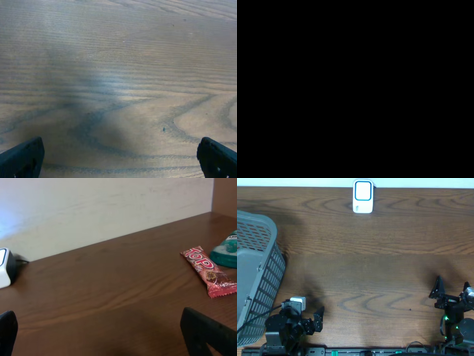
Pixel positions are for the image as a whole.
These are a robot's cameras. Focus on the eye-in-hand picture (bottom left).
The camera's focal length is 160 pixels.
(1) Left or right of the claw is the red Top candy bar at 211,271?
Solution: right
